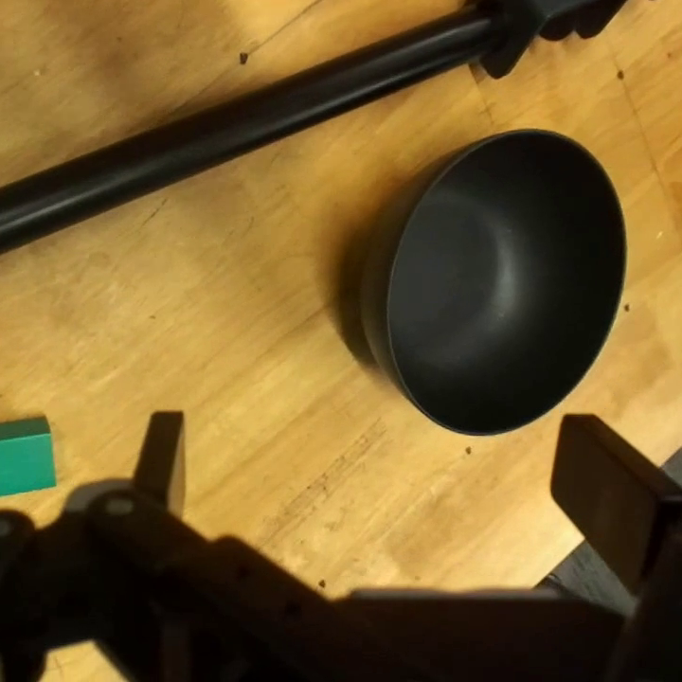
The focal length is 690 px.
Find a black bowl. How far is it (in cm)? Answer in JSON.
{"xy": [494, 268], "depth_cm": 44.6}
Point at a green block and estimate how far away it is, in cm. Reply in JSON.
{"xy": [19, 456], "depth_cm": 35.7}
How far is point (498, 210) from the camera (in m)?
0.431
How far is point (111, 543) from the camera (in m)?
0.106
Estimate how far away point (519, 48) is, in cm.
37.3
